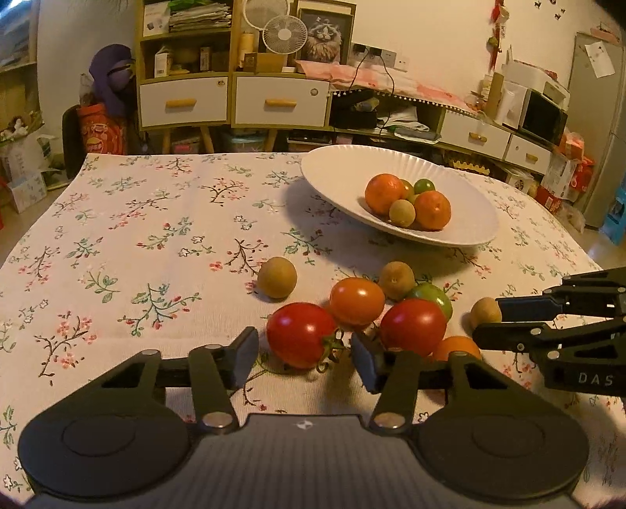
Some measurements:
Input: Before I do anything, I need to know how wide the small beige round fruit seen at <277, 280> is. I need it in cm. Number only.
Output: 2.5
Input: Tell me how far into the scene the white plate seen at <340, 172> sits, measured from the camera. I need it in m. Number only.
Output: 0.306
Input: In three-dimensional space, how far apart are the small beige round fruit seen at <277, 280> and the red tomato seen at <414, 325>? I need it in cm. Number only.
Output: 8.7
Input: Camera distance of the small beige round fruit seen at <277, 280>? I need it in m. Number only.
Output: 0.183
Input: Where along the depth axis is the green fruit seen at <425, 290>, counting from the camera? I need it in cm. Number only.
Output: 18.1
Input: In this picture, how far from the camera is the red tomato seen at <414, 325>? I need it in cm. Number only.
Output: 14.8
